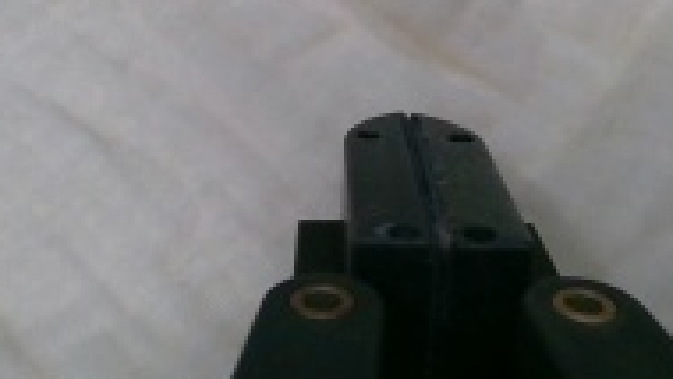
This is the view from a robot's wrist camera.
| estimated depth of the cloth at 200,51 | 5.0 inches |
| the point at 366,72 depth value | 4.9 inches |
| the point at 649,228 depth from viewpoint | 4.6 inches |
